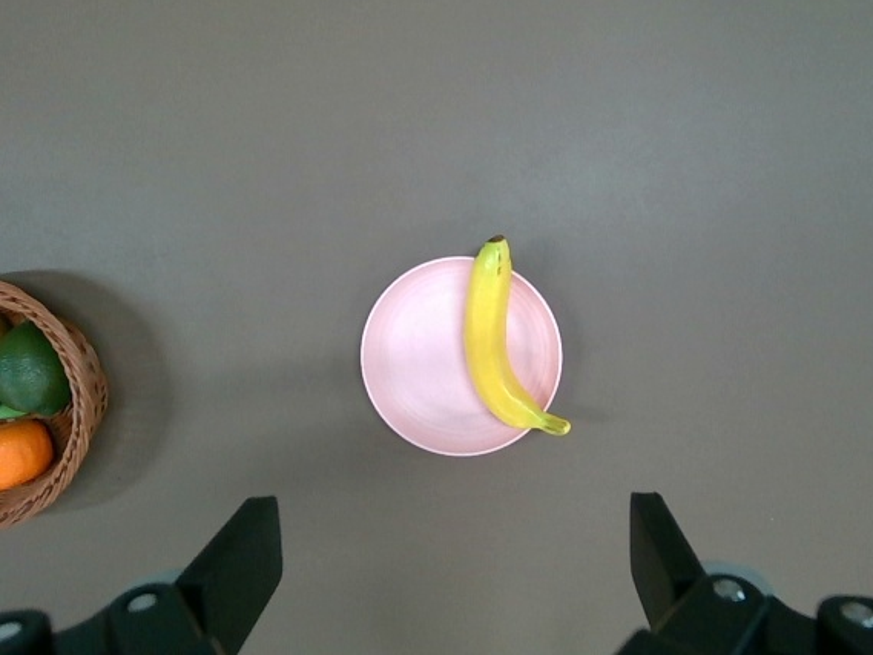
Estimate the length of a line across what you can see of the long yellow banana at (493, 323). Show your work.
Actual size ≈ 16.3 cm
Endpoints: (474, 266), (529, 427)
Size in pixels = √((529 − 474)² + (427 − 266)²) = 170 px
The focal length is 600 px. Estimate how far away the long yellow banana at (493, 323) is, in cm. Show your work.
Depth = focal length × actual size / size in pixels = 600 × 16.3 / 170 = 57.5 cm
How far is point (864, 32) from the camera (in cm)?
58.2
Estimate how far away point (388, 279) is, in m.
0.600
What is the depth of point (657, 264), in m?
0.597
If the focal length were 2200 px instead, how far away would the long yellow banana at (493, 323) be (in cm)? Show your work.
Depth = focal length × actual size / size in pixels = 2200 × 16.3 / 170 = 210.9 cm
